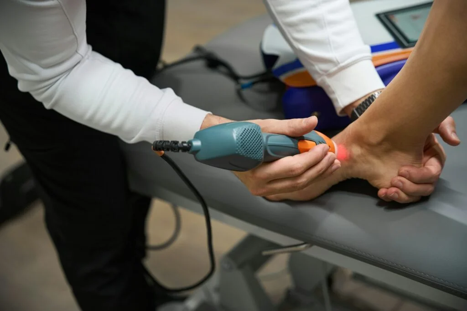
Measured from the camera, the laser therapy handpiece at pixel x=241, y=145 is 102 cm away.
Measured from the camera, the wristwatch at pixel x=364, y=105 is 121 cm away.
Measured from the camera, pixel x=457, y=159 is 120 cm away.
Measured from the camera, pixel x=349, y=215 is 115 cm away.
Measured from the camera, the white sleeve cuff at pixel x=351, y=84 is 122 cm away.
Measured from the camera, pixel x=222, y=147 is 102 cm away.
